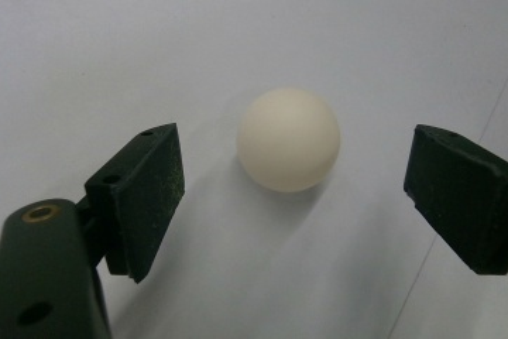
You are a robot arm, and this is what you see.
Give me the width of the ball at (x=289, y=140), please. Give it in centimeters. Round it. 4 cm
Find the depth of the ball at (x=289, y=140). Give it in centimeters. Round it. 10 cm
